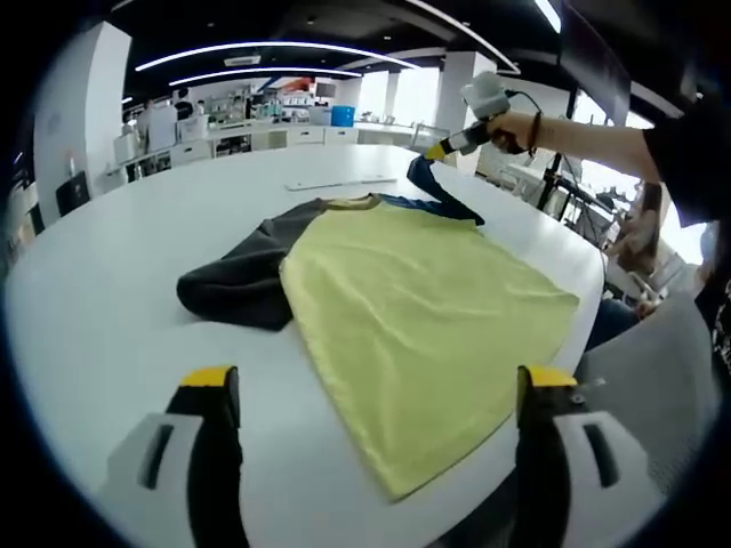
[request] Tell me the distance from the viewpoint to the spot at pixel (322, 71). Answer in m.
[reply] It's roughly 4.651 metres from the lens.
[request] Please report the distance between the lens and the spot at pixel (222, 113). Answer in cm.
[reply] Estimated at 379.7 centimetres.
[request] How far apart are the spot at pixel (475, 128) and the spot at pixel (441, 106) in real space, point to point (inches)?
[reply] Just about 179.9 inches.
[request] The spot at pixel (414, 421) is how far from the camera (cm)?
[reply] 15.3 centimetres or so.
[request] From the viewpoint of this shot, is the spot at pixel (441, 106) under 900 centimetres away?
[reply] yes
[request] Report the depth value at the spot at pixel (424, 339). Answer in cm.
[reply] It's roughly 21.9 centimetres from the lens.
